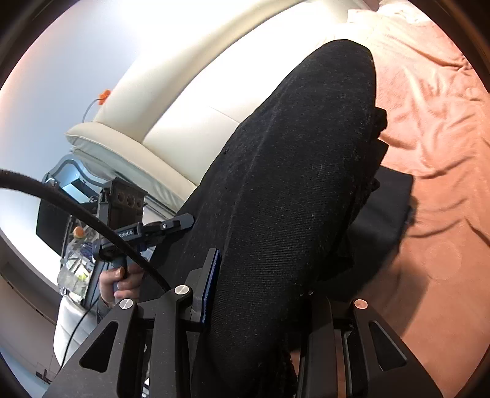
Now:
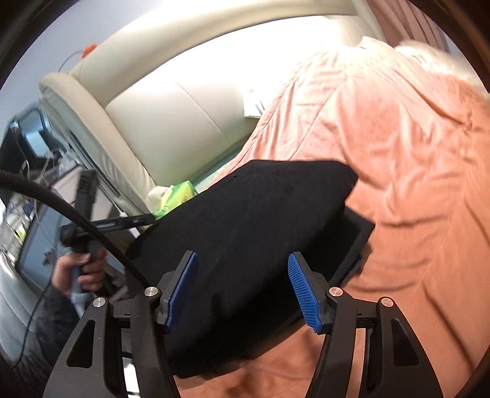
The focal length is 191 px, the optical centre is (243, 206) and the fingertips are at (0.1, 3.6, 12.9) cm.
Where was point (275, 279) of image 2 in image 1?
[323, 248]
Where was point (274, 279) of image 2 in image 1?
[322, 248]
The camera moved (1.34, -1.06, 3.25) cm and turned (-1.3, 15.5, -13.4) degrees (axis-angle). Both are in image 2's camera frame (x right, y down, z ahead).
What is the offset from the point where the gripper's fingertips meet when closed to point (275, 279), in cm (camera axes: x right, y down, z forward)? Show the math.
Match in image 1: (323, 248)
Lens distortion: too large to triangulate
Estimated depth ≈ 12.3 cm
Right of the camera ≈ 2.2 cm
Down from the camera ≈ 5.0 cm
Offset = (right, down, depth) - fingertips = (2.2, 5.0, 12.3) - (0.1, 3.6, 12.9) = (2.1, 1.4, -0.6) cm
Between the fingers? maybe
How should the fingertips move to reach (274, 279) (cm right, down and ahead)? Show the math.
Match in image 1: (322, 248)
Lens distortion: too large to triangulate
Estimated depth ≈ 12.3 cm
Right of the camera ≈ 2.1 cm
Down from the camera ≈ 5.0 cm
Offset = (right, down, depth) - fingertips = (2.1, 5.0, 12.3) - (0.1, 3.6, 12.9) = (2.0, 1.4, -0.6) cm
Between the fingers? maybe
